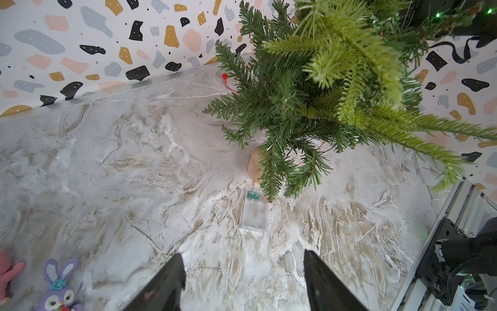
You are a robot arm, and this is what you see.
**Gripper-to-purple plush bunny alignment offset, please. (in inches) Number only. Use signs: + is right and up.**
[-10.0, -6.9]

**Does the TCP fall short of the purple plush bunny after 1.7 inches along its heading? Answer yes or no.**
Yes.

